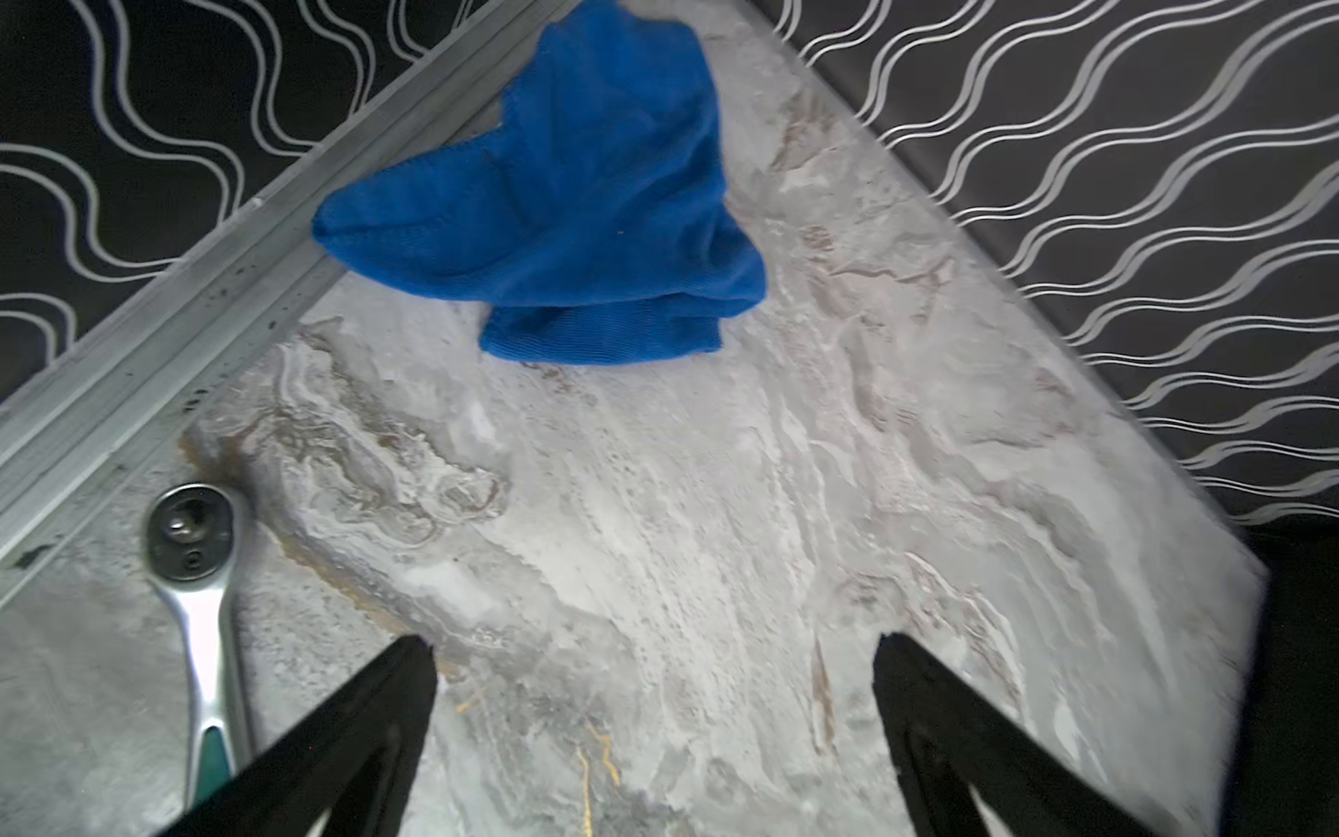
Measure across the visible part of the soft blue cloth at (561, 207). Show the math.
Actual size ≈ 13.3 cm
Edges: (497, 125), (678, 357)
Apparent size = √((678 − 497)² + (357 − 125)²) = 294 px
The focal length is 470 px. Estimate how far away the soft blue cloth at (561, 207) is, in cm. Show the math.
Depth = focal length × actual size ÷ apparent size = 470 × 13.3 ÷ 294 = 21.3 cm
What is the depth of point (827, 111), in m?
0.306
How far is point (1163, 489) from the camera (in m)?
0.363
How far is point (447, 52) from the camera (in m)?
0.248
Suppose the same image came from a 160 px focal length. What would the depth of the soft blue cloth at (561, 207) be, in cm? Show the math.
Depth = focal length × actual size ÷ apparent size = 160 × 13.3 ÷ 294 = 7.2 cm
